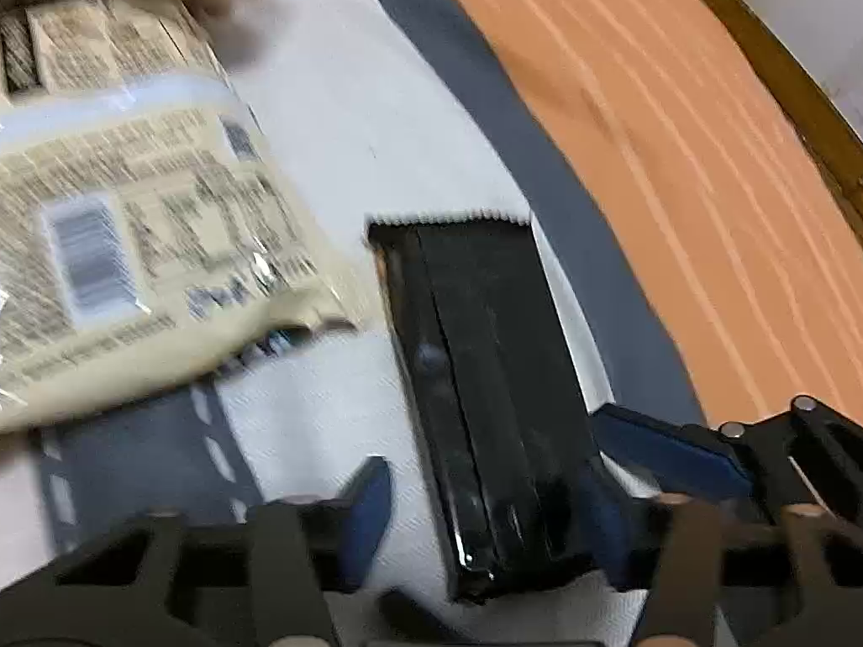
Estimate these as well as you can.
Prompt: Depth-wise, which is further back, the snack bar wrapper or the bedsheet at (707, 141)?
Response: the bedsheet

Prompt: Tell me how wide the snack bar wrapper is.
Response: ~51 mm

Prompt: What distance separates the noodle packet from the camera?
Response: ~126 mm

